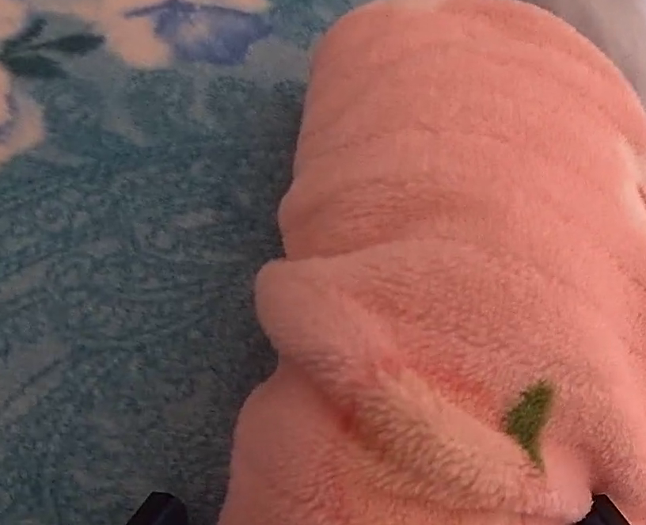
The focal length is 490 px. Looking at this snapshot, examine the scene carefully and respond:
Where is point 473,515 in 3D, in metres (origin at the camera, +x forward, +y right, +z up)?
(0.064, 0.023, -0.038)

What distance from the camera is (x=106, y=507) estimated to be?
0.100 meters

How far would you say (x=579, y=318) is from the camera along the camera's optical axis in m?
0.076

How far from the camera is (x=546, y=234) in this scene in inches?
3.09

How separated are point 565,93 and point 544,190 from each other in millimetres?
29

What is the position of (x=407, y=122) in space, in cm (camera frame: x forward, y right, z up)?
(9.0, 1.5, 2.7)

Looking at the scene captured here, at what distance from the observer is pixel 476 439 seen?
0.215 ft

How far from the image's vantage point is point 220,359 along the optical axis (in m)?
0.124

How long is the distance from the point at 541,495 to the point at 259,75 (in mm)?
140

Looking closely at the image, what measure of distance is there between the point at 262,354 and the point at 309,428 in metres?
0.061

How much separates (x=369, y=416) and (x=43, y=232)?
0.094m

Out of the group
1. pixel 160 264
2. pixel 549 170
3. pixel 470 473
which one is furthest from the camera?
pixel 160 264

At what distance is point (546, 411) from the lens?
0.233ft

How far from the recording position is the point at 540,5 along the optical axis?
0.736 feet

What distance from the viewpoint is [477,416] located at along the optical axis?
6.9 centimetres

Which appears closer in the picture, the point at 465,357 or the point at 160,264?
the point at 465,357

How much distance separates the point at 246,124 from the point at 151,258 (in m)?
0.050

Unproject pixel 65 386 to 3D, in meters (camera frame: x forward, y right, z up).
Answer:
(0.103, -0.063, -0.027)

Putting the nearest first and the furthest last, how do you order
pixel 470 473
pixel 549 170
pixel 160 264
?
1. pixel 470 473
2. pixel 549 170
3. pixel 160 264

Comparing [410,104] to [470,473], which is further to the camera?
[410,104]

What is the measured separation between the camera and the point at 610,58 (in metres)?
0.246

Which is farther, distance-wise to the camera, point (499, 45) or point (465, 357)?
point (499, 45)

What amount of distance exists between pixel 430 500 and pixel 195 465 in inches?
2.83
